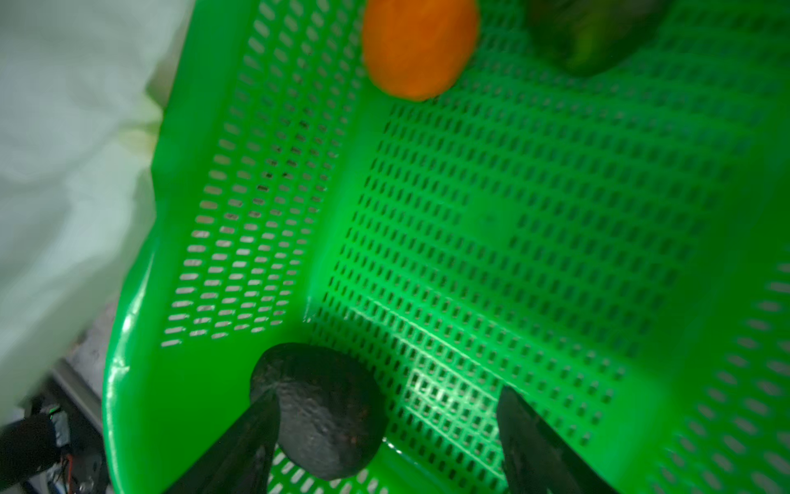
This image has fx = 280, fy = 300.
[request] If the camera pans left, will the green basket at 536,230 drift toward the middle of the frame?
[reply] no
[request] Cropping slivers off the image's upper edge, which object is lost sooner, the round orange toy fruit at 418,35 or the blackish avocado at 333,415?
[reply] the round orange toy fruit
